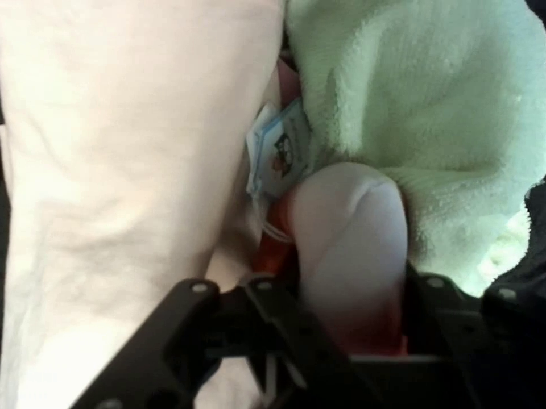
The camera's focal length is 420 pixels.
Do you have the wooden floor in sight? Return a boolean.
false
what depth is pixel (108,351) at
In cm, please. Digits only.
15.8
